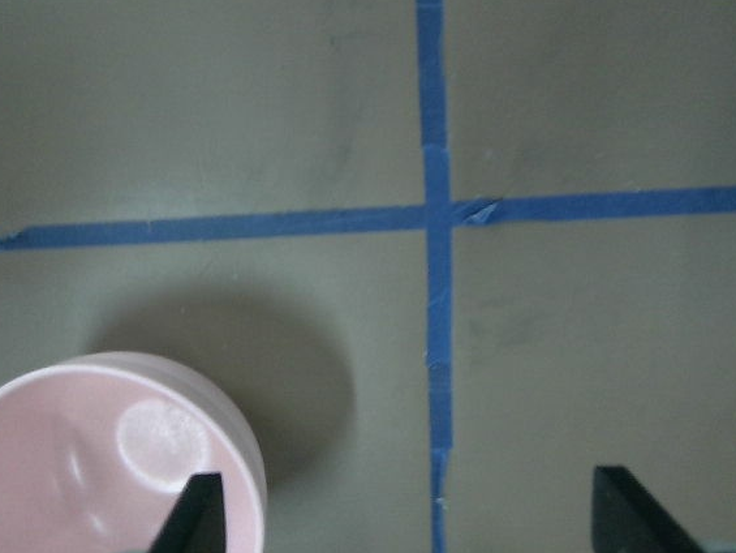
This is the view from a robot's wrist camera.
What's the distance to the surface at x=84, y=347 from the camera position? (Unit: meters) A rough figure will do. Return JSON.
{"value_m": 0.26}
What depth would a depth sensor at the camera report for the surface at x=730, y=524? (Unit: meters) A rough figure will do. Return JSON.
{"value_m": 0.26}
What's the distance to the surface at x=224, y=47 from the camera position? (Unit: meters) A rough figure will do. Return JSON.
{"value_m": 0.22}
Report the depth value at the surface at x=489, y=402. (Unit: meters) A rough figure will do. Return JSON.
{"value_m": 0.25}
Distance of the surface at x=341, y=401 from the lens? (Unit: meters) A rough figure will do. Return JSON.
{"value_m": 0.26}
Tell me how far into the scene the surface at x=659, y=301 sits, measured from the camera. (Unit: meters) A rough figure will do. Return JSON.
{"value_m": 0.24}
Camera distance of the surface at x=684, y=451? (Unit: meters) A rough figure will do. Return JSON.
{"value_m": 0.25}
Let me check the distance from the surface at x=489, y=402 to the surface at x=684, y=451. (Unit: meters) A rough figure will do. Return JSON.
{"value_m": 0.08}
